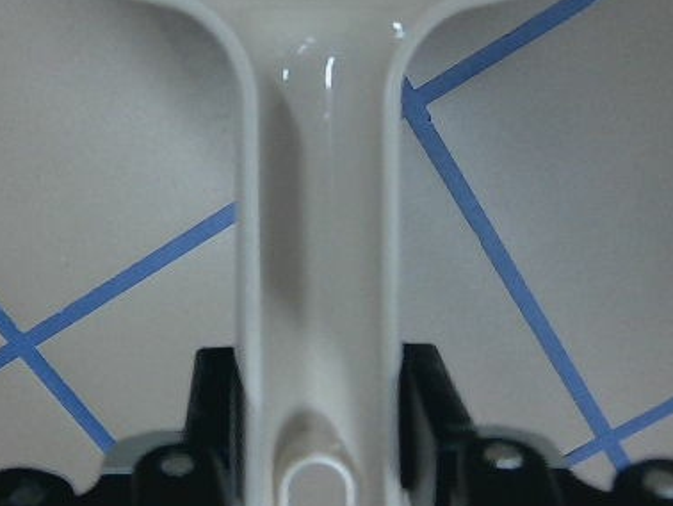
Point (x=64, y=271) or point (x=289, y=387), which one's closer? Reply in plain English. -> Going with point (x=289, y=387).
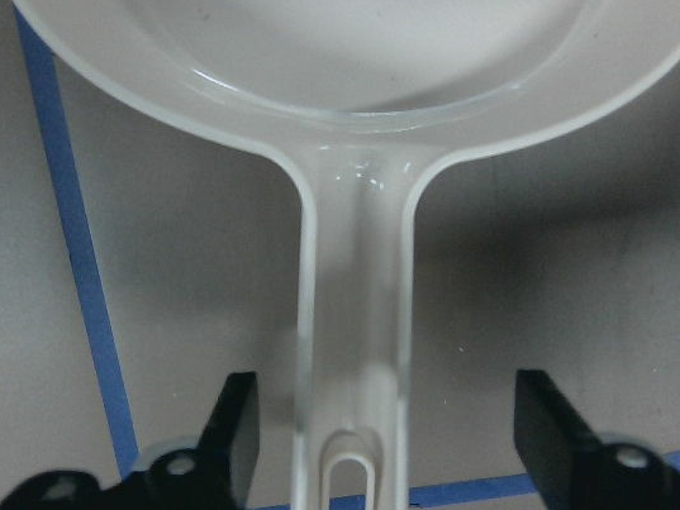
Point (x=389, y=215) or point (x=516, y=496), which one's closer? Reply in plain English. -> Going with point (x=389, y=215).
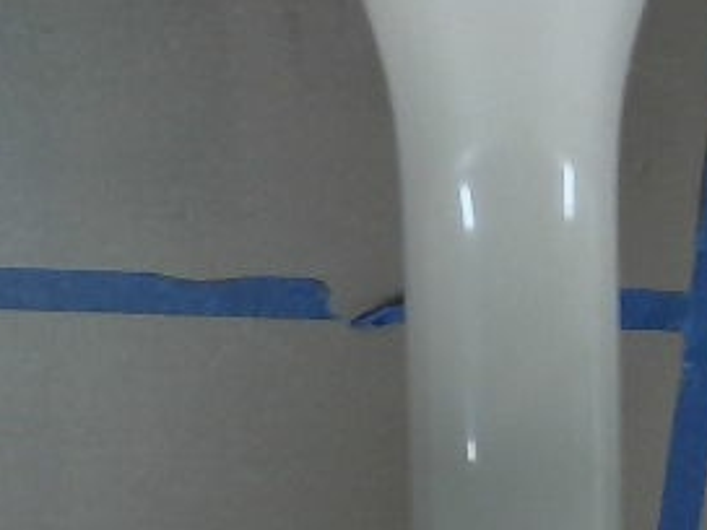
Point (x=321, y=476) or point (x=482, y=164), which one's closer? Reply in plain English. -> Going with point (x=482, y=164).
